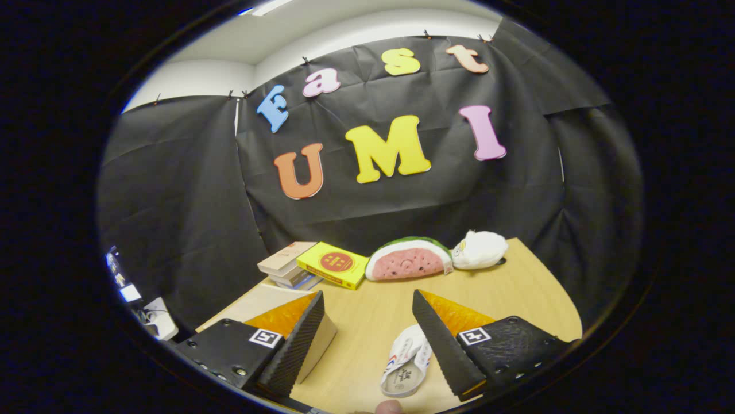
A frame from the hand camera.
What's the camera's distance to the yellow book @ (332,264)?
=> roughly 0.654 m
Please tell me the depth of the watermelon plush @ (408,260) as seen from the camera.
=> roughly 0.572 m
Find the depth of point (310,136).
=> roughly 0.875 m
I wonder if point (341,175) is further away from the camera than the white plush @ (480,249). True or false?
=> true
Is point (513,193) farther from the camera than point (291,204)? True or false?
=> false
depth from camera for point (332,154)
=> roughly 0.869 m
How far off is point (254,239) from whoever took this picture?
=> roughly 1.016 m
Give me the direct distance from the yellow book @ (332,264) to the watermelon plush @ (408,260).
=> roughly 0.282 m
